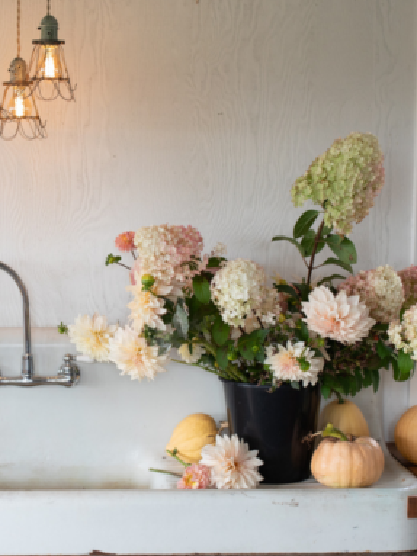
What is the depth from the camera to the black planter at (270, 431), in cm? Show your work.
Edge pixels: (268, 386), (268, 483)
Actual size across the view ≈ 23.6 cm
Size in pixels = 483 - 386 = 97 px
Focal length ≈ 720 px
Depth = focal length · actual size / size in pixels = 720 · 23.6 / 97 = 175.2 cm
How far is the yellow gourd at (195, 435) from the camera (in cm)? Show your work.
Edge pixels: (206, 414), (170, 454)
Actual size across the view ≈ 14.3 cm
Size in pixels = √((206 - 170)² + (454 - 414)²) = 54 px
Depth = focal length · actual size / size in pixels = 720 · 14.3 / 54 = 190.7 cm
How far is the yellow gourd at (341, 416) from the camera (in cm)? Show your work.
Edge pixels: (318, 424), (367, 424)
Actual size across the view ≈ 12.9 cm
Size in pixels = 367 - 318 = 49 px
Depth = focal length · actual size / size in pixels = 720 · 12.9 / 49 = 189.6 cm
